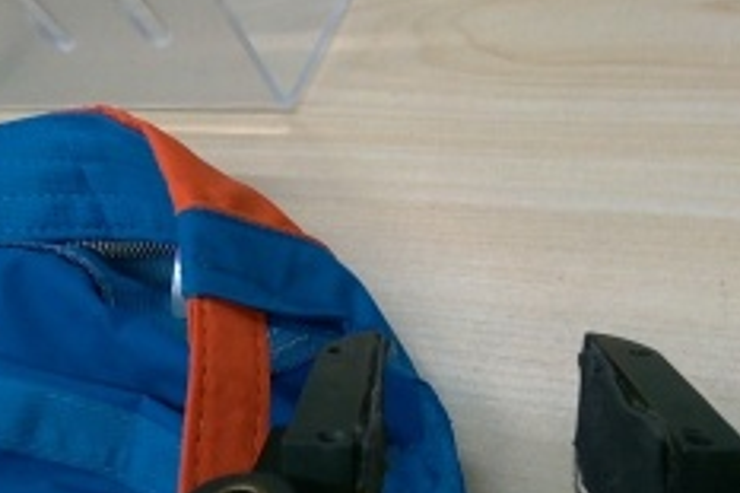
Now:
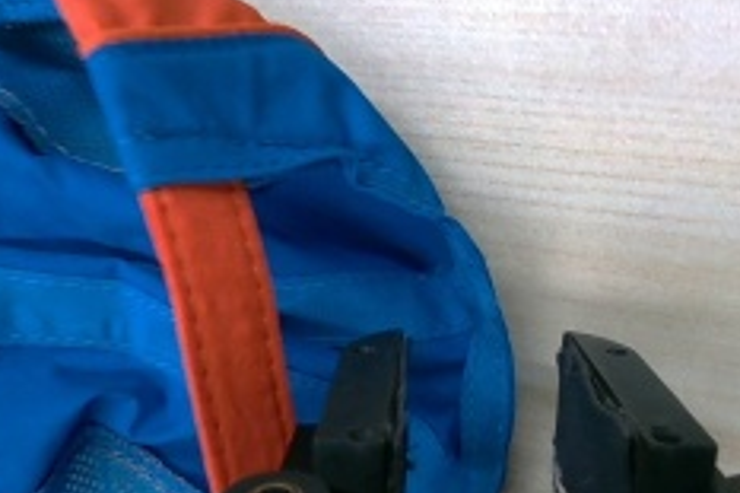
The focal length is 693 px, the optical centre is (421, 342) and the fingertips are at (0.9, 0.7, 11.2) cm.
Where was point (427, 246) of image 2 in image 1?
[401, 422]
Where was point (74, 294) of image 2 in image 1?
[96, 418]
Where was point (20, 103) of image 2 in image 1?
[105, 278]
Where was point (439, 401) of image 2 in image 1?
out of view
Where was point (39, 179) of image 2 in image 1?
[102, 324]
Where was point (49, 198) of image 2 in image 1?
[102, 342]
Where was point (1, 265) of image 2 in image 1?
[46, 382]
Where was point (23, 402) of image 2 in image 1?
out of view
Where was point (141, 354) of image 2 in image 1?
[135, 483]
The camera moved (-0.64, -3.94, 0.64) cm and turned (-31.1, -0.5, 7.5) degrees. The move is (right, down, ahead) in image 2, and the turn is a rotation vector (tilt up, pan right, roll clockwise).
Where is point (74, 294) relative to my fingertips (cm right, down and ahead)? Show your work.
In image 1: (96, 418)
Lens distortion: small
Without the rotation = (96, 418) rotated by (31.1, 0.5, -7.5) degrees = (66, 71)
Disparity in y = 71 − 294 = -223 px
Pixels from centre = 71 − 342 = -271 px
Depth = (focal length × move down − pixels from centre × move ahead) / disparity = (693 × (-3.94) − (-271) × 0.64) / (-223) = (-2730.42 − (-173.44)) / (-223) = -2556.98 / (-223) = 11.5 cm
Right of the camera = (x − centre x) × depth / focal length = (74 − 421) × 11.5 / 693 = -5.8 cm
Down from the camera = (y − centre y) × depth / focal length = (294 − 342) × 11.5 / 693 = -0.8 cm
Offset = (right, down, depth) − fingertips = (-5.8, -0.8, 11.5) − (0.9, 0.7, 11.2) = (-6.7, -1.5, 0.3) cm
Would the fingertips close on that exact spot? no
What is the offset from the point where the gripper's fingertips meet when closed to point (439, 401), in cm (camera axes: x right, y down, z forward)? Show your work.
In image 1: out of view, so can't triangulate
Estimated depth ≈ 10.4 cm
Right of the camera = (x − centre x) × depth / focal length = (439 − 421) × 10.4 / 693 = 0.3 cm
Down from the camera = (y − centre y) × depth / focal length = (401 − 342) × 10.4 / 693 = 0.9 cm
Offset = (right, down, depth) − fingertips = (0.3, 0.9, 10.4) − (0.9, 0.7, 11.2) = (-0.6, 0.2, -0.8) cm
Would the fingertips close on that exact spot? yes
